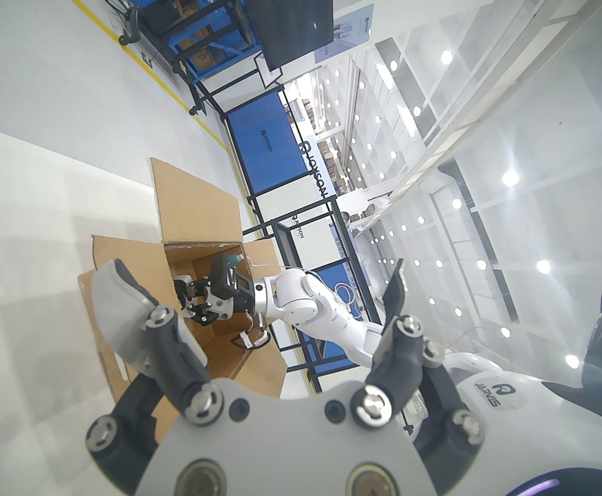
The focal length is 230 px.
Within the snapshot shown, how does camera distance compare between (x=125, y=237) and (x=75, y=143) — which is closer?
(x=125, y=237)

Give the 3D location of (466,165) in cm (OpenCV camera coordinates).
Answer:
(352.4, -170.8, 426.6)

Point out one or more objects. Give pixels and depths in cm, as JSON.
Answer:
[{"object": "box", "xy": [197, 211], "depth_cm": 39.1}]

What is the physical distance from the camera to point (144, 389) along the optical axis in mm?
81

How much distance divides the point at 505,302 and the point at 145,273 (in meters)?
6.15

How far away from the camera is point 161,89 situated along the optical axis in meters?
2.00

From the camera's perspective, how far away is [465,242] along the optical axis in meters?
4.66

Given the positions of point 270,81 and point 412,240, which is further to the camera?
point 412,240

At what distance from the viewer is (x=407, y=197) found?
5.74 m

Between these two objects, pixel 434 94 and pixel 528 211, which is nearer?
pixel 528 211

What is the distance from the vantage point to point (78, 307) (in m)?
0.31

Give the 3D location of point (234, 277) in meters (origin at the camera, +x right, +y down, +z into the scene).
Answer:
(-0.082, 0.040, 0.346)

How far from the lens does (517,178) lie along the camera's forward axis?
3489mm

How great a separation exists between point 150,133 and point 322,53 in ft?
9.23

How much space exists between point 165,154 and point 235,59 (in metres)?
1.78

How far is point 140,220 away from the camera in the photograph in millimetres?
490

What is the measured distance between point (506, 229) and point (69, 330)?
5.62 metres

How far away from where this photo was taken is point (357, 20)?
270.3 cm
